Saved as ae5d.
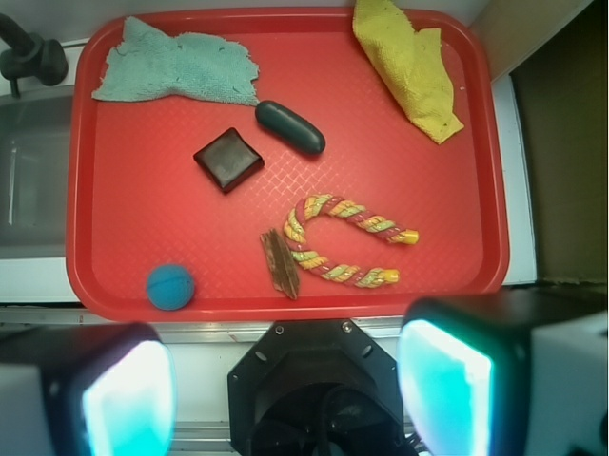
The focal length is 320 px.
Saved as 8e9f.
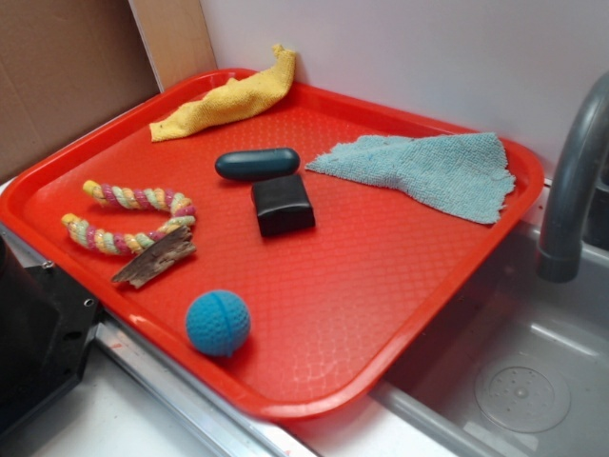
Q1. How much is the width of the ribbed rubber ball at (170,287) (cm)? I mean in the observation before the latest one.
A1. 3.9 cm

